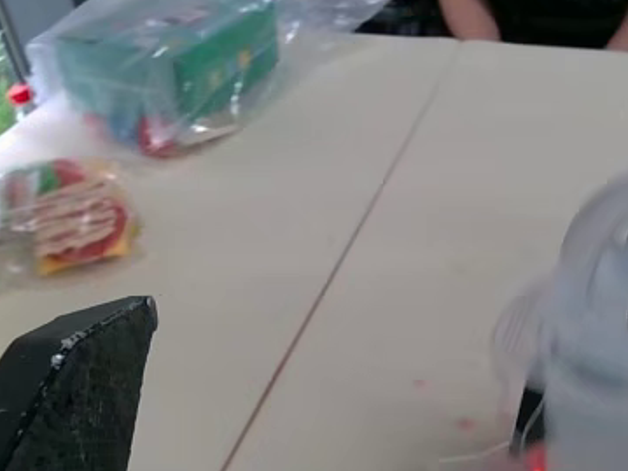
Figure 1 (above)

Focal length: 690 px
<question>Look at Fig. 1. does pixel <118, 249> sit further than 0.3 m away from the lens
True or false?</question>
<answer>True.</answer>
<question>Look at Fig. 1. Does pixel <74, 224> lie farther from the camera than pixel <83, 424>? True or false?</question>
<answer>True.</answer>
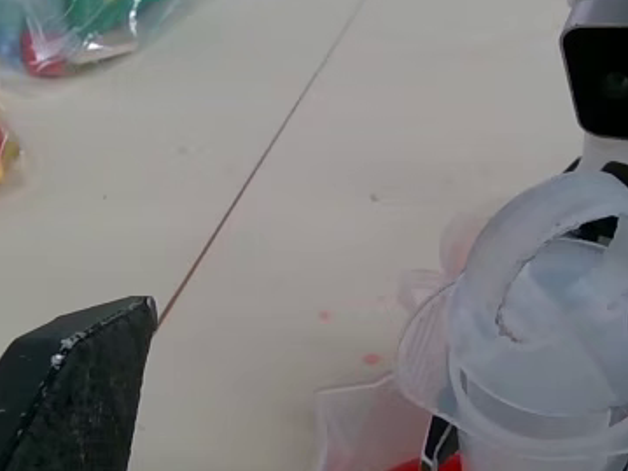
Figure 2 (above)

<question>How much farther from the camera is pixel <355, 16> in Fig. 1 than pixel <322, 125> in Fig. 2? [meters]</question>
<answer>0.241</answer>
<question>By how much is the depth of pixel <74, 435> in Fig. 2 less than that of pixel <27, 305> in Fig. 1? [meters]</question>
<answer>0.395</answer>
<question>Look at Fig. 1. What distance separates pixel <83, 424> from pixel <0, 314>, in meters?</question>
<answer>0.432</answer>
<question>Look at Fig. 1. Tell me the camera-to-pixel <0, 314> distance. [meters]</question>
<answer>0.463</answer>
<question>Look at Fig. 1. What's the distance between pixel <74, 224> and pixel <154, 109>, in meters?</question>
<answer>0.134</answer>
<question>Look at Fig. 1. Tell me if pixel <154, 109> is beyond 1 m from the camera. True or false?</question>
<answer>False.</answer>
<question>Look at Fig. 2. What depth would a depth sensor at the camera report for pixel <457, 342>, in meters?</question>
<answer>0.128</answer>
